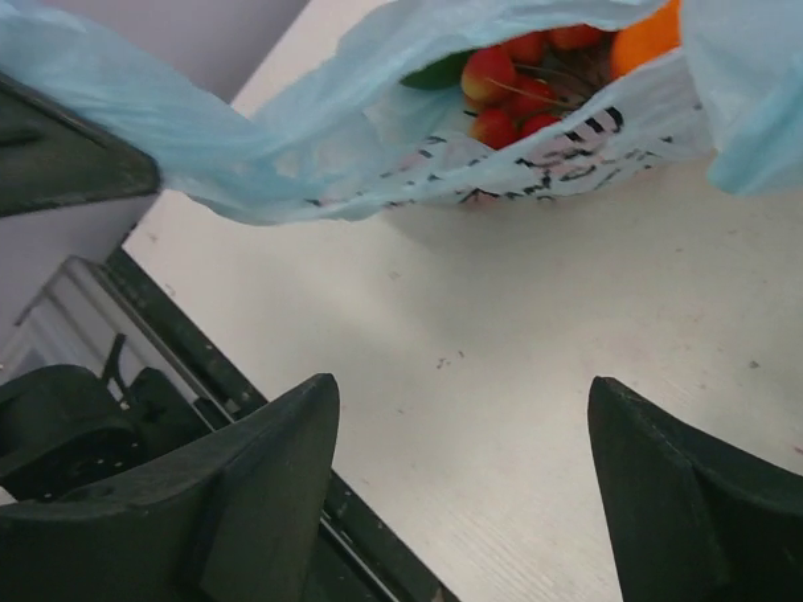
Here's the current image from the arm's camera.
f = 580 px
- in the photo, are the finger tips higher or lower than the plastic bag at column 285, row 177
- lower
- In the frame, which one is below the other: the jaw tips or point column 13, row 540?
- point column 13, row 540
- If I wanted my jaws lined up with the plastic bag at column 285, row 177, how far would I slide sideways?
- 75 mm left
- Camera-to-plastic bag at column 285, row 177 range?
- ~238 mm
